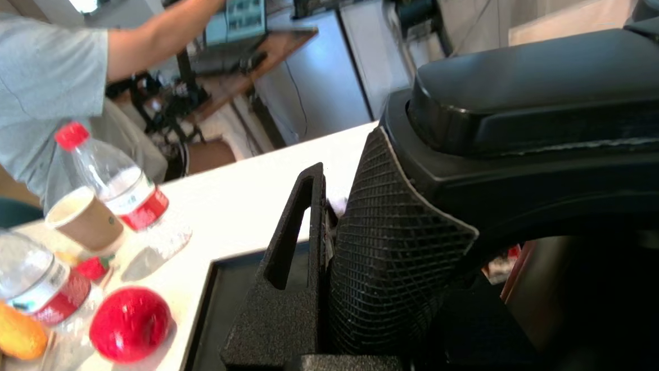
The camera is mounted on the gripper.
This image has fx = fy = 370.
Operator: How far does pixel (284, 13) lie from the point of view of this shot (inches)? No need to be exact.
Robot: 53 inches
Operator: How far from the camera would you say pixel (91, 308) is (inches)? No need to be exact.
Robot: 17 inches
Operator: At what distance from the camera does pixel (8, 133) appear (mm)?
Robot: 738 millimetres
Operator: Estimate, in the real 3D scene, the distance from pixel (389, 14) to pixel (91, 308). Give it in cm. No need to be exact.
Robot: 123 centimetres
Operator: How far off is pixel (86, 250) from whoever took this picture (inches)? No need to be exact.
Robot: 23 inches
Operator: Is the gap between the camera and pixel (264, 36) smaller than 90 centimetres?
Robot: no
